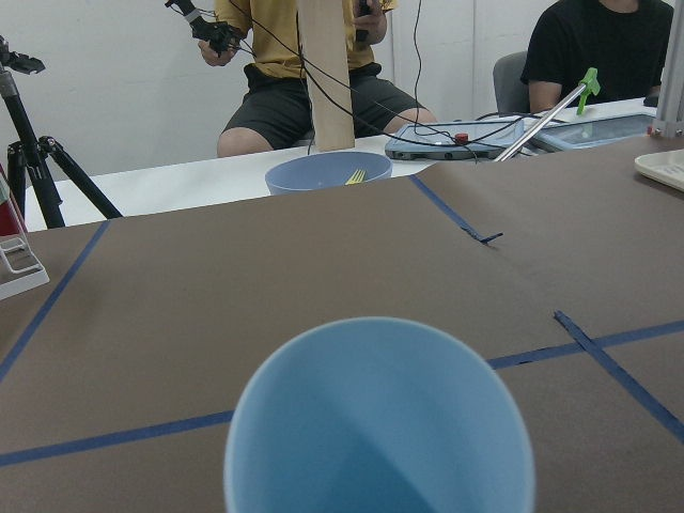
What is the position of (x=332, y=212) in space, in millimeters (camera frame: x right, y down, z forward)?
(-11, -55, 583)

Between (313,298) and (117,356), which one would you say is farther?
(313,298)

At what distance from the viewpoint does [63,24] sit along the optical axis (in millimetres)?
2058

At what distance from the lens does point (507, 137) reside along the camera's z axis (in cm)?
106.1

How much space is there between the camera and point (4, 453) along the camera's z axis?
0.290 metres

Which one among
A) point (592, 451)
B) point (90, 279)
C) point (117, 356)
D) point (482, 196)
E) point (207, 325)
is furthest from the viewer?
point (482, 196)

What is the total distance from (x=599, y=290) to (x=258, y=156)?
3.267ft

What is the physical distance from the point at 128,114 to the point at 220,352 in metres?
2.240

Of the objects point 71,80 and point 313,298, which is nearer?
point 313,298

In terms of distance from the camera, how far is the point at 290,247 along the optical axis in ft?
1.662

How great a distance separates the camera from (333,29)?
3.689 feet

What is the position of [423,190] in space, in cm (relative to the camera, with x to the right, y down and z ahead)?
(10.0, -8.5, 61.4)

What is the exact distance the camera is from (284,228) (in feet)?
1.820

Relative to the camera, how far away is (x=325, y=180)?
2.706 ft

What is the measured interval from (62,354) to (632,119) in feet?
3.853

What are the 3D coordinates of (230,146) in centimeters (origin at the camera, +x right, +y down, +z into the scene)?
(-29.5, -29.5, 130.6)

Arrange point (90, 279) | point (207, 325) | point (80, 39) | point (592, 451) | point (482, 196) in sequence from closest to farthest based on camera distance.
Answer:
point (592, 451) < point (207, 325) < point (90, 279) < point (482, 196) < point (80, 39)

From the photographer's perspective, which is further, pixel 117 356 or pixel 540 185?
pixel 540 185

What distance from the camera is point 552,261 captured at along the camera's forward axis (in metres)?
0.427

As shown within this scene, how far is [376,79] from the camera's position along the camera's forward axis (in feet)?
5.069

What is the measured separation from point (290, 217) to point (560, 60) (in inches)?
50.62

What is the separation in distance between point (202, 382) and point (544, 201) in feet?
1.343

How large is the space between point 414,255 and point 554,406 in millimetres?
208
